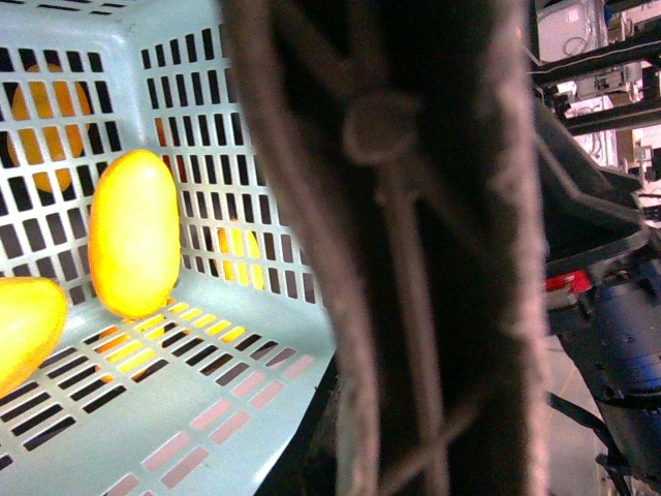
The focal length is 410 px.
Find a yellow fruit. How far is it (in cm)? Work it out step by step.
Pixel: (134, 221)
Endpoints: (134, 151), (134, 318)
Size in the image = 318 − 151 = 167 px
Real size ≈ 11.9 cm
Distance = focal length × real size ÷ size in the image = 410 × 11.9 ÷ 167 = 29.2 cm
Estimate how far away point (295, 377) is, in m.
0.26
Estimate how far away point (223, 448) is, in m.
0.21
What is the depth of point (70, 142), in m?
0.28
